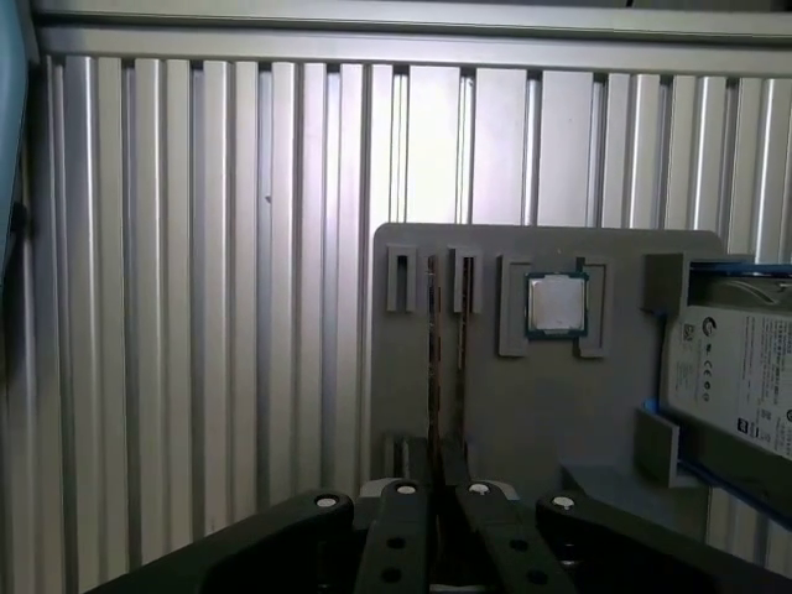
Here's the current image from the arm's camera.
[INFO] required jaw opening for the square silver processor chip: 3 centimeters
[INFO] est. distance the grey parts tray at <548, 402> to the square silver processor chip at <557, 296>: 6 centimeters
